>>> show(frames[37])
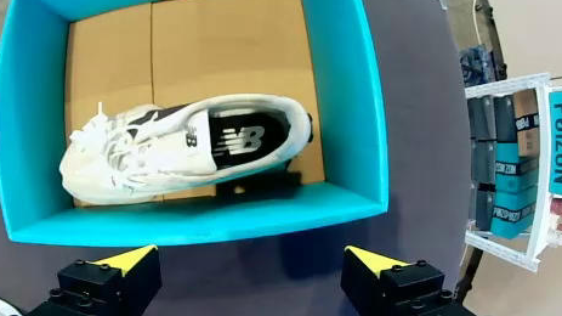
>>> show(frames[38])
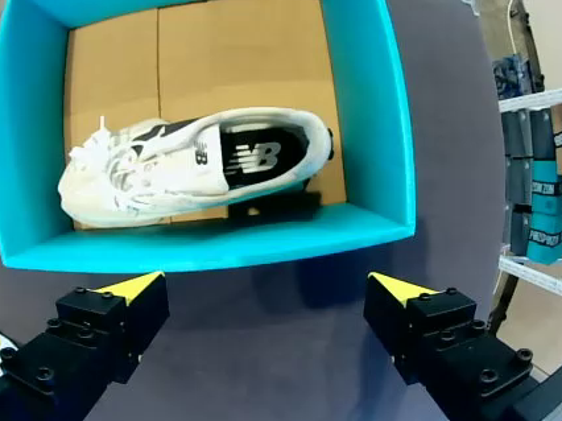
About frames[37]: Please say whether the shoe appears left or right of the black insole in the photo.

left

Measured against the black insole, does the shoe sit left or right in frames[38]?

left

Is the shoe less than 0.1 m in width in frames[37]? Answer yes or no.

yes

